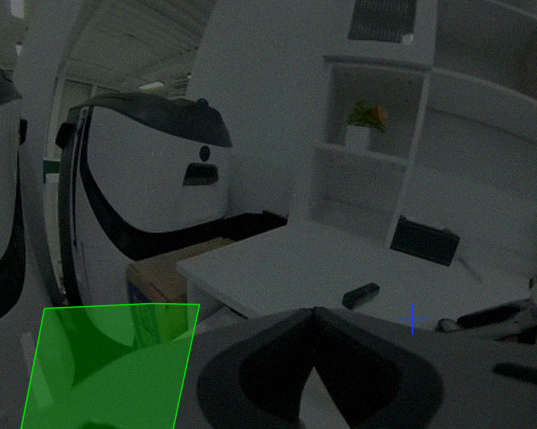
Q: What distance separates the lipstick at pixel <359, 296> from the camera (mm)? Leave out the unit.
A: 251
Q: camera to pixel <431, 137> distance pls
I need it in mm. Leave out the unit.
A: 530
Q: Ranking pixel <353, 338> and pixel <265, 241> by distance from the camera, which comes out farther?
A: pixel <265, 241>
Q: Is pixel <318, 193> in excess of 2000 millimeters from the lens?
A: No.
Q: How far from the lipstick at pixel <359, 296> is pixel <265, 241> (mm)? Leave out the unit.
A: 241
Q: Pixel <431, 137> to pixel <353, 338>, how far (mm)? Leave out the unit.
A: 765
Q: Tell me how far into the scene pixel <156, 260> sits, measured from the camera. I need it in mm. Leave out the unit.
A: 428
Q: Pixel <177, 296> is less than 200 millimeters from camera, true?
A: No.
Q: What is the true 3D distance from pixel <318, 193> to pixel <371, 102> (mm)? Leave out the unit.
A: 399
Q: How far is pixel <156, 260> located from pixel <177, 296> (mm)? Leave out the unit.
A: 129
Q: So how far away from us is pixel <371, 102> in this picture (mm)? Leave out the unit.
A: 614
